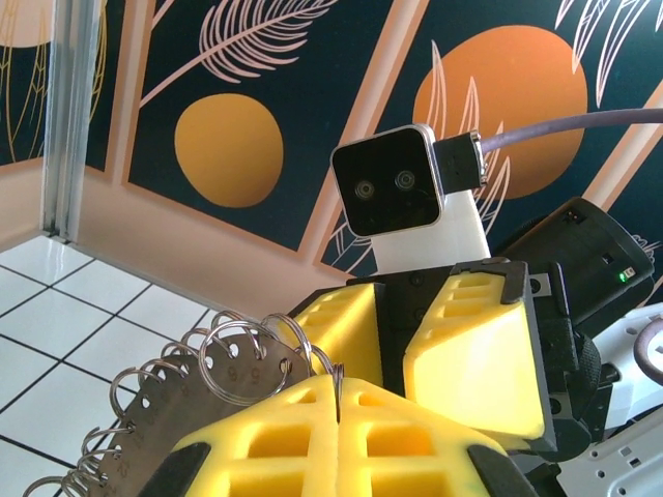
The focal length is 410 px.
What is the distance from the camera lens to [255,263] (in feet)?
2.305

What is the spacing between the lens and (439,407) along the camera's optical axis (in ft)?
0.306

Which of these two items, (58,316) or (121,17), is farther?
(121,17)

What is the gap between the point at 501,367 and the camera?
3.97 inches

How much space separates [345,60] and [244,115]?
6.60 inches

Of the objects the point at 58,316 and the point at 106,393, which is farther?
the point at 58,316

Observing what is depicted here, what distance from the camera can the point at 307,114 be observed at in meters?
0.595

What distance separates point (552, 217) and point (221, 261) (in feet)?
1.892

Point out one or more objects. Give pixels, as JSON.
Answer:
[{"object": "keyring", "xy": [116, 384]}]

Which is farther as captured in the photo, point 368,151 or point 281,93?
point 281,93

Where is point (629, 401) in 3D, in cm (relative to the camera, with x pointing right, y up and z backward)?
(19.1, -9.6, -25.8)

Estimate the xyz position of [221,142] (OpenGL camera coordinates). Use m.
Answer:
(-0.168, 0.168, -0.633)

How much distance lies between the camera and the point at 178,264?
73.2 centimetres

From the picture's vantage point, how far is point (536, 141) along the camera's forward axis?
22.03 inches

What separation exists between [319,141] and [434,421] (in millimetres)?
571

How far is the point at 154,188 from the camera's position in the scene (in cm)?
68.2

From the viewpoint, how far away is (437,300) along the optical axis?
12.5cm

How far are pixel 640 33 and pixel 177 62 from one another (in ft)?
1.991
